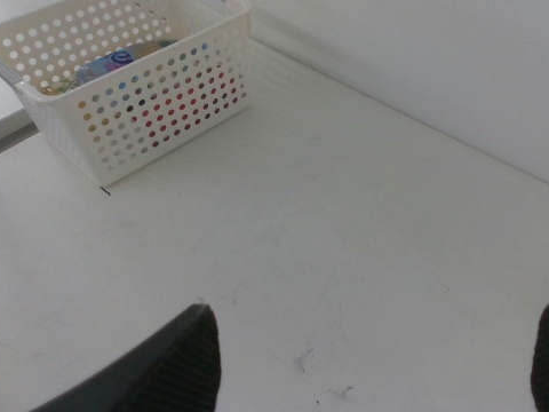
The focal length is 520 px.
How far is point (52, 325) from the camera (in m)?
0.494
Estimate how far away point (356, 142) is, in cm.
68.9
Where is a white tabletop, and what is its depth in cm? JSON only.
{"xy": [360, 239], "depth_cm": 57.8}
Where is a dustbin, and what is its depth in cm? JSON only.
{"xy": [154, 97], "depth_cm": 58.7}
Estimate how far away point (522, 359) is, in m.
0.487
